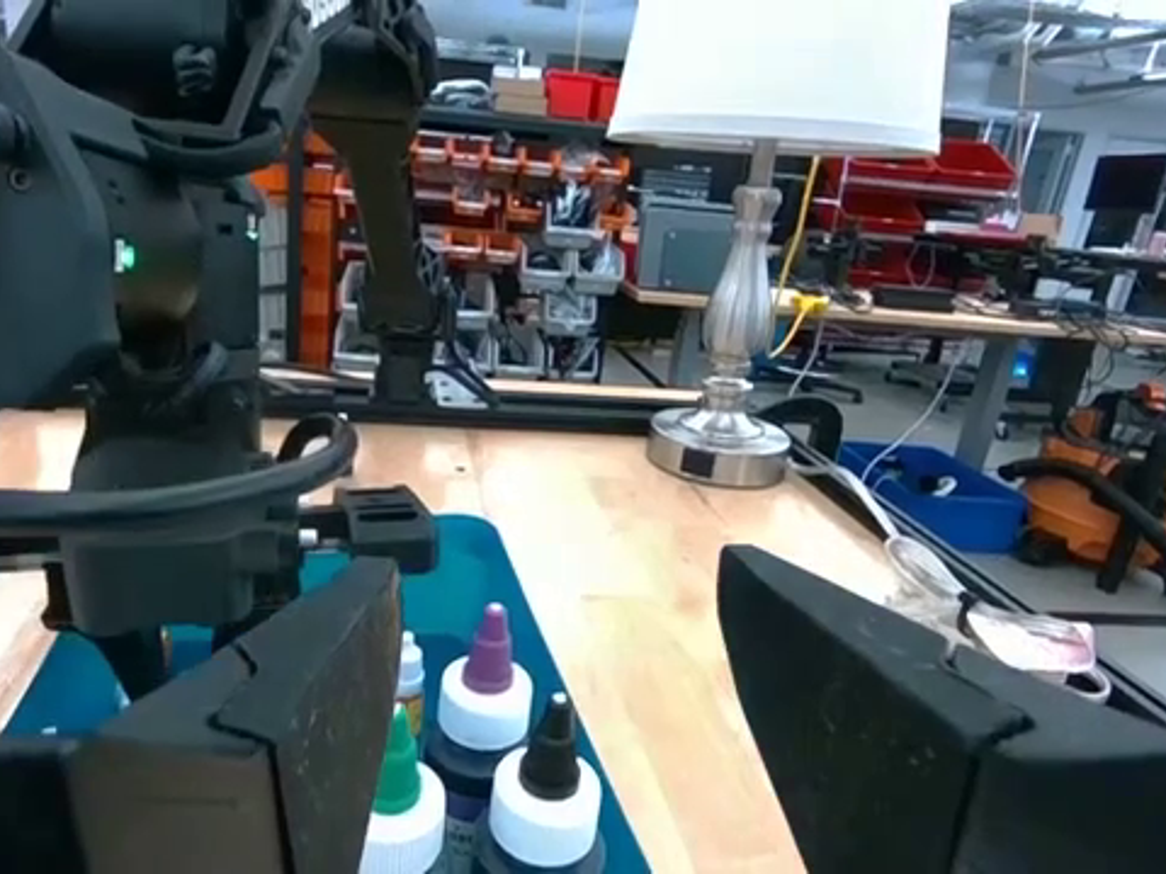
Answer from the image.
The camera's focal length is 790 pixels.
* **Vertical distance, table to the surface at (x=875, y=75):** 32.6 centimetres.
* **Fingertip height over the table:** 18.9 centimetres.
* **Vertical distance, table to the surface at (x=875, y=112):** 30.2 centimetres.
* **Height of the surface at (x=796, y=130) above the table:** 28.6 centimetres.
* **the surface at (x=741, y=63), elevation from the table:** 32.8 centimetres.
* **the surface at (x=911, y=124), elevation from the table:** 29.6 centimetres.
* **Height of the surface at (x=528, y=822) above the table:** 9.4 centimetres.
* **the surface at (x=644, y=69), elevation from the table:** 32.2 centimetres.
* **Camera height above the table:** 24.1 centimetres.
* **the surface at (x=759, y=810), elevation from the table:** 0.0 centimetres.
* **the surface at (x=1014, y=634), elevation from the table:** 3.5 centimetres.
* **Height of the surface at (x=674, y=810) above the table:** 0.0 centimetres.
